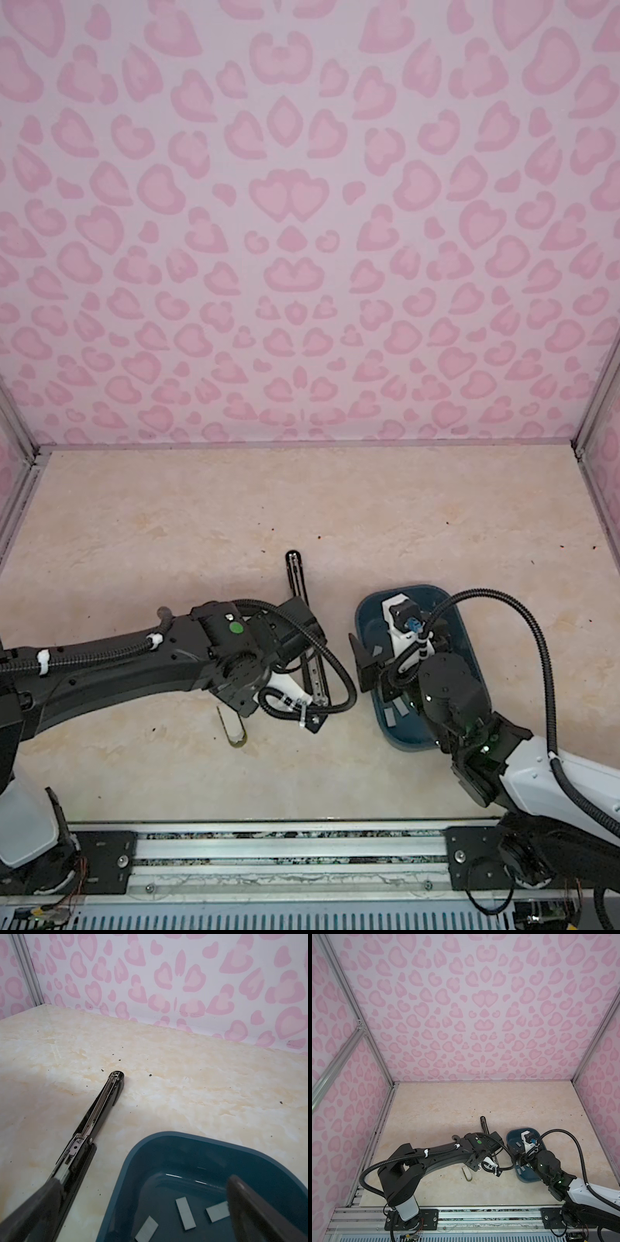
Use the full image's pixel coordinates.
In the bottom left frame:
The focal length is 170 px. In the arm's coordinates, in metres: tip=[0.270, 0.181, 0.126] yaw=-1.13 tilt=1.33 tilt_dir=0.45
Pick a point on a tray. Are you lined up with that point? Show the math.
Tray: at (191, 1144)
Going straight down, the gripper lands at: (142, 1238)
Gap right in the image ≈ 0.053 m
Gap up in the image ≈ 0.065 m
Image right, in the arm's axes = (cos(yaw), sin(yaw)) = (cos(-1.13), sin(-1.13)) = (0.427, -0.904)
Image up, in the arm's axes = (-sin(yaw), cos(yaw)) = (0.904, 0.427)
Move = gap right * image right + gap up * image up = 0.053 * (0.427, -0.904) + 0.065 * (0.904, 0.427) = (0.081, -0.020) m
New position = tip + move = (0.270, 0.181) + (0.081, -0.020) = (0.351, 0.161) m
Length of the move = sqrt(0.081^2 + (-0.020)^2) = 0.083 m
Lined up (within 0.02 m)? 0.083 >= 0.02, so no
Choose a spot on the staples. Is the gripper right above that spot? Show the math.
Staples: at (185, 1212)
Going straight down, the gripper lands at: (142, 1238)
Gap right in the image ≈ 0.046 m
Gap up in the image ≈ 0.020 m
Image right, in the arm's axes = (cos(yaw), sin(yaw)) = (cos(-1.13), sin(-1.13)) = (0.427, -0.904)
Image up, in the arm's axes = (-sin(yaw), cos(yaw)) = (0.904, 0.427)
Move = gap right * image right + gap up * image up = 0.046 * (0.427, -0.904) + 0.020 * (0.904, 0.427) = (0.038, -0.033) m
New position = tip + move = (0.270, 0.181) + (0.038, -0.033) = (0.308, 0.148) m
Length of the move = sqrt(0.038^2 + (-0.033)^2) = 0.050 m
Lined up (within 0.02 m)? 0.050 >= 0.02, so no
